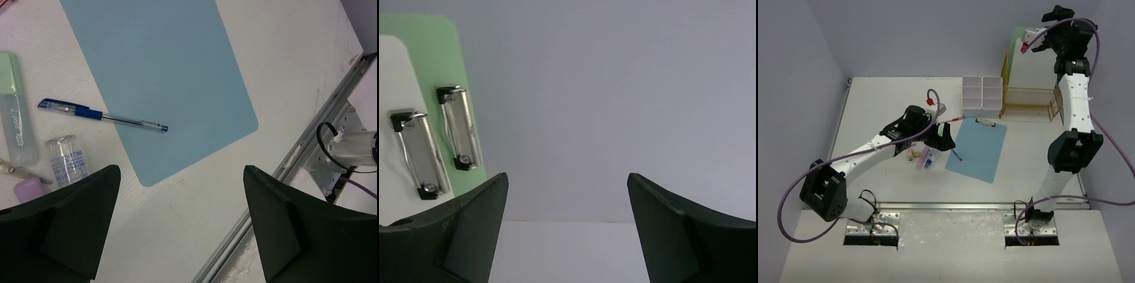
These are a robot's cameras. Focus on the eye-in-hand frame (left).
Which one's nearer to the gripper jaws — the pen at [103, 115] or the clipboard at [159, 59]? pen
